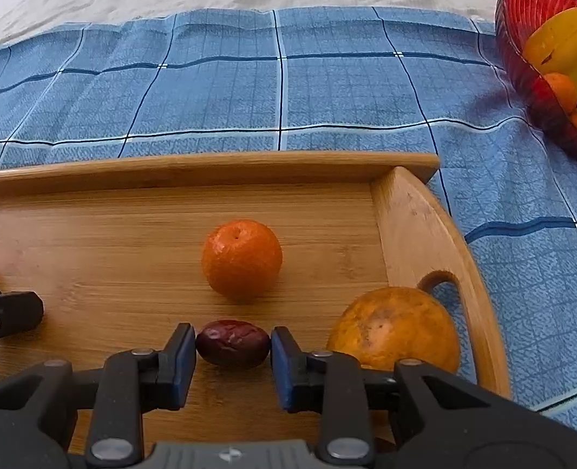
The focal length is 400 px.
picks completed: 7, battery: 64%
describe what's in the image A black gripper is around a small dark purple-red object over a wooden tray that also holds an orange fruit and a larger yellow-orange one, on a blue checked cloth with part of a red bowl of fruit in the top right corner.
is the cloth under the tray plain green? No, it's blue with a check pattern
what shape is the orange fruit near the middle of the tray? Round, roughly a sphere
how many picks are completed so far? 7 picks have been completed.
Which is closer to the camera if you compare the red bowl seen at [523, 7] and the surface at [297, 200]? The surface at [297, 200].
